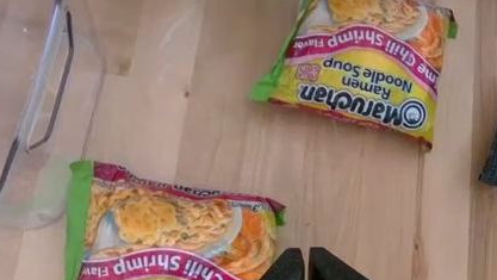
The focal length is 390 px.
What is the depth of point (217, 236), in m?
0.24
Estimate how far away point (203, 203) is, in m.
0.25
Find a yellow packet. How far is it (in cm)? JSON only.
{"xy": [356, 69], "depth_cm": 27.2}
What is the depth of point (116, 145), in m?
0.27
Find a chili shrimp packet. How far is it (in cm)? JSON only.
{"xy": [171, 244], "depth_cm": 23.8}
